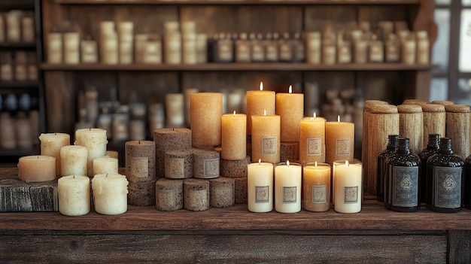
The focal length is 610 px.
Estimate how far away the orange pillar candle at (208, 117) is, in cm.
163.5
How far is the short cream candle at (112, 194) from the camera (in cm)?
145.4
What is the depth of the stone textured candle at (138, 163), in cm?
152.1
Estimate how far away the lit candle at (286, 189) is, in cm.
146.4
